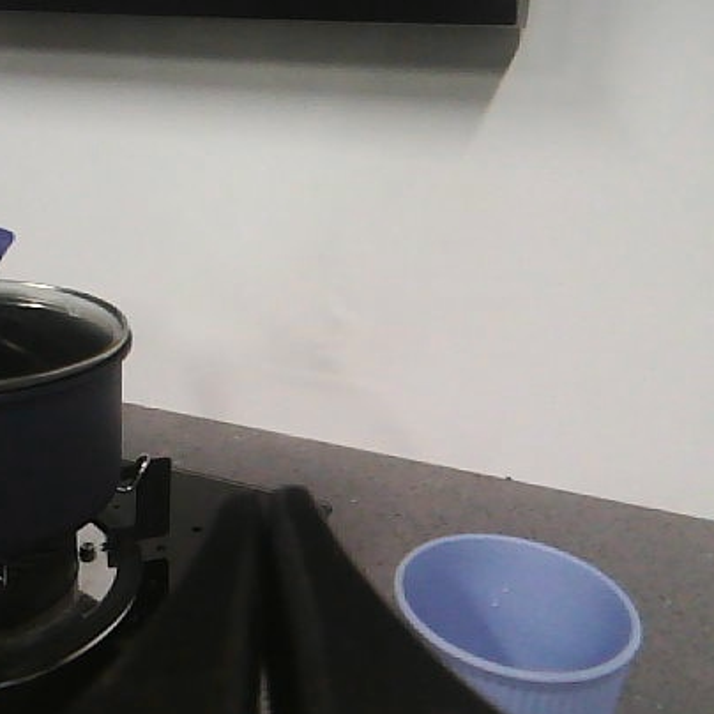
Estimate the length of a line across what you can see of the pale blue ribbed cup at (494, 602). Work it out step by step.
Actual span ≈ 8.4 cm
Opposite edges: (415, 548), (620, 690)
Span in pixels = sqrt((620 - 415)^2 + (690 - 548)^2) = 249 px
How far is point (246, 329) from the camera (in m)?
0.673
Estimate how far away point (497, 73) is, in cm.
55.8
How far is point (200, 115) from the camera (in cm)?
64.1
